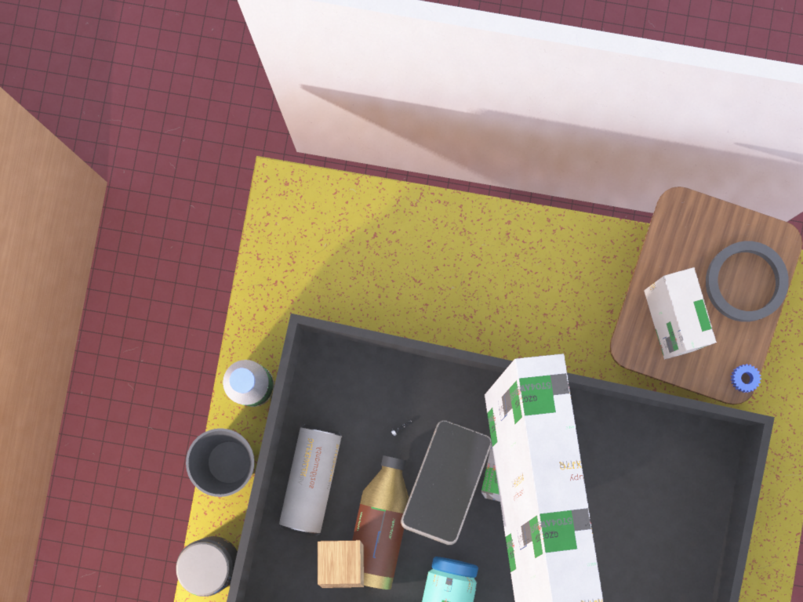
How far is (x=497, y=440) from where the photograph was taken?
208.6 centimetres

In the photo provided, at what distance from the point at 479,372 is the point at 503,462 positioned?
7.08 inches

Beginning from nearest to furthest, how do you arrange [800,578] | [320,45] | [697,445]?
[320,45] → [697,445] → [800,578]

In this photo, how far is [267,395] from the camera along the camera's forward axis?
2.167 m

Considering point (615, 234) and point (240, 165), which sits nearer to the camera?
point (615, 234)

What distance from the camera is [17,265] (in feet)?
7.755

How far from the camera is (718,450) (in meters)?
2.202

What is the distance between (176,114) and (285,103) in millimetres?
462

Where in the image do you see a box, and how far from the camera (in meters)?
(679, 313), 1.975 meters

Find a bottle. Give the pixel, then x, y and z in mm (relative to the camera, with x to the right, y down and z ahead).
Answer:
(248, 383), at (-183, 99, 2075)

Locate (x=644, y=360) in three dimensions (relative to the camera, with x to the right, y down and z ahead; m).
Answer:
(0.301, 0.075, 2.144)

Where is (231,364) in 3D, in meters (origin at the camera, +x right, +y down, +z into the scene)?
(-0.208, 0.078, 2.120)

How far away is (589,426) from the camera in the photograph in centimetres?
220.6

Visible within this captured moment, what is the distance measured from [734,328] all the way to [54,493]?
1.218 m

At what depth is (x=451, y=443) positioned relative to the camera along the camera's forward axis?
2.115 m

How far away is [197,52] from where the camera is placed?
2879 millimetres

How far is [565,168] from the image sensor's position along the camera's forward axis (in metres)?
2.583

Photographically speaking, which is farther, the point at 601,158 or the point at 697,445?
the point at 601,158

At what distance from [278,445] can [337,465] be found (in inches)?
3.12
